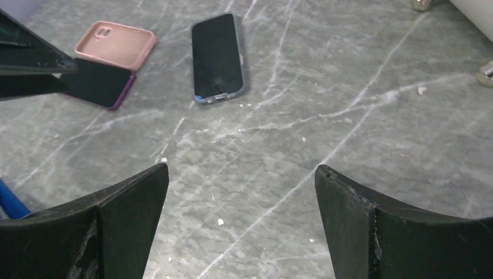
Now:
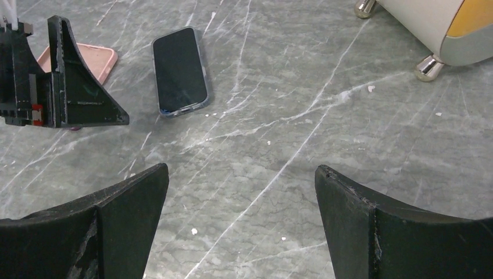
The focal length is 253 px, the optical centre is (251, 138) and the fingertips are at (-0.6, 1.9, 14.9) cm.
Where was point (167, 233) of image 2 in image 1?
[193, 220]
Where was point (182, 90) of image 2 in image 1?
[217, 78]
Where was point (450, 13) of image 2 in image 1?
out of view
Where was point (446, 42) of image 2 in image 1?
out of view
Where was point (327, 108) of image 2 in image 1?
[370, 108]
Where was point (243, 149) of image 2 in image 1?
[276, 144]
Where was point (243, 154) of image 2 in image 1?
[276, 149]
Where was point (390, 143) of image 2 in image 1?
[439, 152]
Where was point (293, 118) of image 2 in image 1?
[332, 116]
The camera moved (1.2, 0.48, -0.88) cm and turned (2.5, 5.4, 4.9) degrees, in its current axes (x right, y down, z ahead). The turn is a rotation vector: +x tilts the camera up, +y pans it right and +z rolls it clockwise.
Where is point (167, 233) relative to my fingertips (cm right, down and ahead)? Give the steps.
Match in image 1: (193, 220)
Lens distortion: small
Without the rotation = (193, 220) rotated by (-2.5, -5.4, -4.9) degrees = (174, 241)
Shift in y = 241 - 233 = 8 px, too small to triangulate
Depth by eye ~ 28.2 cm
Right of the camera = (x - centre x) * depth / focal length = (167 - 251) * 28.2 / 253 = -9.4 cm
Down from the camera = (y - centre y) * depth / focal length = (233 - 138) * 28.2 / 253 = 10.6 cm
Offset = (right, down, depth) - fingertips = (-9.4, 10.6, 28.2) - (-0.6, 1.9, 14.9) = (-8.8, 8.7, 13.3) cm
Between the fingers? no
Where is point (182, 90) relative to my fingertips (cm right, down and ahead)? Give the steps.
Match in image 1: (217, 78)
Lens distortion: small
Without the rotation = (217, 78) rotated by (-2.5, -5.4, -4.9) degrees = (188, 93)
Shift in x = 188 - 182 = 6 px, too small to triangulate
Depth by eye ~ 34.9 cm
Right of the camera = (x - centre x) * depth / focal length = (182 - 251) * 34.9 / 253 = -9.5 cm
Down from the camera = (y - centre y) * depth / focal length = (90 - 138) * 34.9 / 253 = -6.6 cm
Offset = (right, down, depth) - fingertips = (-9.5, -6.6, 34.9) - (-0.6, 1.9, 14.9) = (-8.9, -8.5, 20.0) cm
Between the fingers? no
